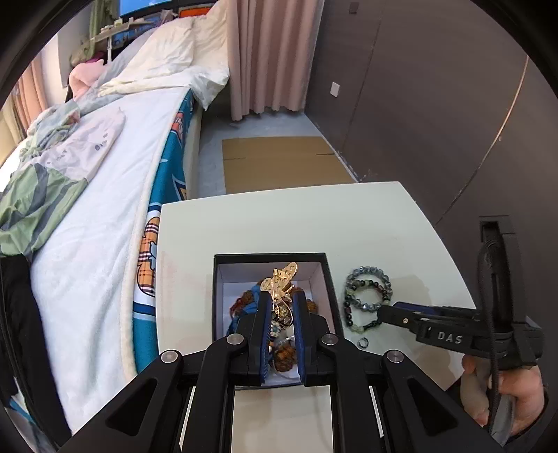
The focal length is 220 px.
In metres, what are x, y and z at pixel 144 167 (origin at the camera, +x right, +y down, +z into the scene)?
(-0.262, -0.144, 0.337)

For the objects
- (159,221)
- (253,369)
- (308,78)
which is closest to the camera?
(253,369)

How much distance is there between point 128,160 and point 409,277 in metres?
0.560

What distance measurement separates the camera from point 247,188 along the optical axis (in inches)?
38.50

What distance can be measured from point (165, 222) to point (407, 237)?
0.368 meters

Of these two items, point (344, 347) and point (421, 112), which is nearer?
point (344, 347)

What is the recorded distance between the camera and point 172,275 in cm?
22.7

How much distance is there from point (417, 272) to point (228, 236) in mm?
271

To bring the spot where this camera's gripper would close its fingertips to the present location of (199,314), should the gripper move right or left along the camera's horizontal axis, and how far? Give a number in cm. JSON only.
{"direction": "left", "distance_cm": 8.6}

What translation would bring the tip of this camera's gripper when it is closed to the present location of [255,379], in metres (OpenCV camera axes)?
(-0.008, 0.013, -0.067)

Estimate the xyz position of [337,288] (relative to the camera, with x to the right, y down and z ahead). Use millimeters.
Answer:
(67, 55, 245)

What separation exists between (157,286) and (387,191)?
0.402 m

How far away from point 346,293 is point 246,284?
0.114 m

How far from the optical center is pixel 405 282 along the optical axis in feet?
0.840

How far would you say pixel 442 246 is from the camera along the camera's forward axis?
0.299 m

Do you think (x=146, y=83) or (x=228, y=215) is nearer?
(x=228, y=215)

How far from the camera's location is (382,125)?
0.808 m

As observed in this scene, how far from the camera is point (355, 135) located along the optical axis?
1.026 meters

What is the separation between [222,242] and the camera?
263 mm

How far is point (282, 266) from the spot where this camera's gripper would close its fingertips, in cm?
7.9

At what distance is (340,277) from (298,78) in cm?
159.3

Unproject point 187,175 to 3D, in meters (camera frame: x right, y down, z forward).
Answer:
(-0.291, -0.210, 0.604)

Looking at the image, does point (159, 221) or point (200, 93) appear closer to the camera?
point (159, 221)

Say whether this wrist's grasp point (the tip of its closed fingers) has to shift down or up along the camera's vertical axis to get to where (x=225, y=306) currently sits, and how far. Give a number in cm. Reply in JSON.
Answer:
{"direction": "down", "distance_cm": 3.3}

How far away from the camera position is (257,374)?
6.4 centimetres

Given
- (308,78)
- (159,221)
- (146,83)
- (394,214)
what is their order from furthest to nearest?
(308,78), (146,83), (394,214), (159,221)

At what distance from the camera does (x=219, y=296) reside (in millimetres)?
188
